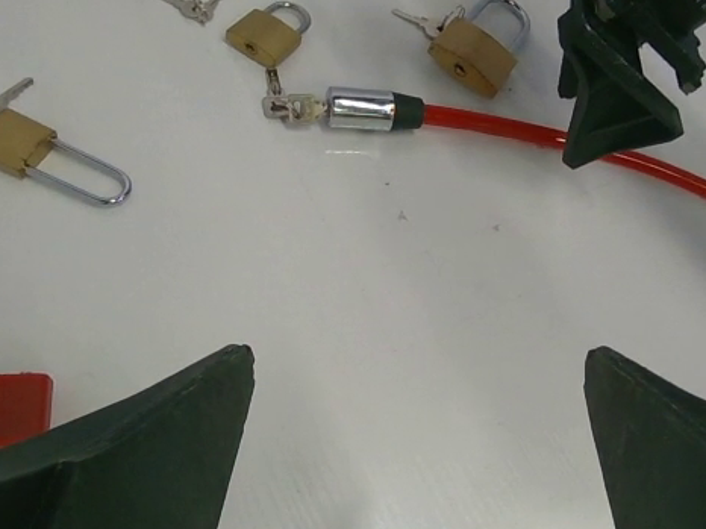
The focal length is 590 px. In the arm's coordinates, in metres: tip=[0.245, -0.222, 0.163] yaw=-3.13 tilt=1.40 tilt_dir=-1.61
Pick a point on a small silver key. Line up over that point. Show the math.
Small silver key: at (196, 9)
Spot straight below the gripper: (322, 479)
Offset right in the picture: about -0.111 m
Offset up in the picture: about 0.284 m
Picture right, in the arm's axes = (cos(yaw), sin(yaw)) = (cos(-3.13), sin(-3.13)) = (-1.000, -0.012)
Picture up, in the arm's axes = (-sin(yaw), cos(yaw)) = (0.012, -1.000)
Move = offset right * picture right + offset up * picture up = -0.111 * (-1.000, -0.012) + 0.284 * (0.012, -1.000) = (0.114, -0.283) m
Goal = tip + move = (0.245, -0.222) + (0.114, -0.283) = (0.359, -0.505) m
Distance to move = sqrt(0.114^2 + (-0.283)^2) = 0.305 m
Lined up before moving (within 0.02 m)? 0.305 >= 0.02, so no
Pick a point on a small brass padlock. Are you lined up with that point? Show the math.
Small brass padlock: at (465, 50)
Spot straight below the gripper: (322, 479)
Offset right in the picture: about 0.068 m
Offset up in the picture: about 0.289 m
Picture right, in the arm's axes = (cos(yaw), sin(yaw)) = (cos(-3.13), sin(-3.13)) = (-1.000, -0.012)
Picture up, in the arm's axes = (-sin(yaw), cos(yaw)) = (0.012, -1.000)
Move = offset right * picture right + offset up * picture up = 0.068 * (-1.000, -0.012) + 0.289 * (0.012, -1.000) = (-0.065, -0.290) m
Goal = tip + move = (0.245, -0.222) + (-0.065, -0.290) = (0.180, -0.512) m
Distance to move = sqrt((-0.065)^2 + (-0.290)^2) = 0.297 m
Lined up (within 0.02 m)? 0.297 >= 0.02, so no
